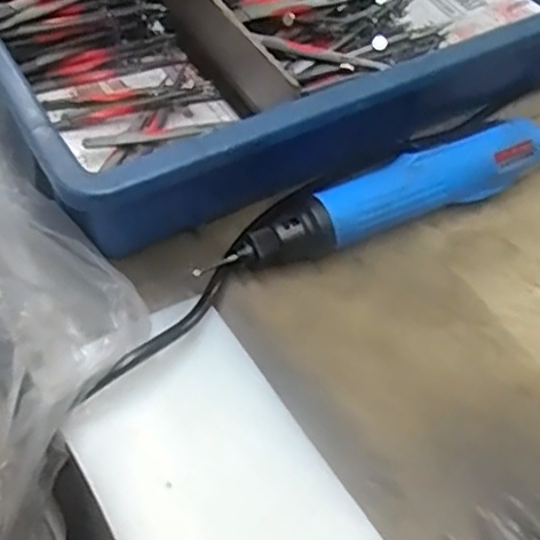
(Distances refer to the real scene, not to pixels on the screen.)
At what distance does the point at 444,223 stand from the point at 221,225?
13.4 centimetres

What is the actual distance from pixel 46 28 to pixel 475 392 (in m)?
0.342

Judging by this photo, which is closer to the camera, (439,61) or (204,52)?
(439,61)

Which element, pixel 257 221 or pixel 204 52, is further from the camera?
pixel 204 52

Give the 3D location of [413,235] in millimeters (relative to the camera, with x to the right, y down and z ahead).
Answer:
(85, -21, 439)

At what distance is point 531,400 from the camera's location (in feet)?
1.255

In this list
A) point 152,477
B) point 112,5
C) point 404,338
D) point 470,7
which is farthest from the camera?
point 470,7

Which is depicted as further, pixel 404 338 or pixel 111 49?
pixel 111 49

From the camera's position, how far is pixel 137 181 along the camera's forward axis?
13.68 inches

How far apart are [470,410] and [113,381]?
17.5 cm

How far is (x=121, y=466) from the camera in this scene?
333mm

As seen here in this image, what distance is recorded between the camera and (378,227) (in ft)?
1.374

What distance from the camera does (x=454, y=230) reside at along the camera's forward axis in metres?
0.442

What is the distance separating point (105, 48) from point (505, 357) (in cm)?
31.6

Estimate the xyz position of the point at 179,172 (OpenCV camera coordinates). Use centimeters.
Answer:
(-4.4, -4.8, 35.9)

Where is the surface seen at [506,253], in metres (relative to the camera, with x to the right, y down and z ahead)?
(0.139, -0.010, 0.436)

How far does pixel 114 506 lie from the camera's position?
12.72 inches

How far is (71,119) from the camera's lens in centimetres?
45.6

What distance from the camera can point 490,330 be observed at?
405 mm

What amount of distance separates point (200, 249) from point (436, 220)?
14.3 cm

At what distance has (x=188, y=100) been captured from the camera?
0.474 metres

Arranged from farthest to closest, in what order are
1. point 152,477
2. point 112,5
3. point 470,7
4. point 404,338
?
point 470,7 → point 112,5 → point 404,338 → point 152,477

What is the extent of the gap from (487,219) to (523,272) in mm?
40
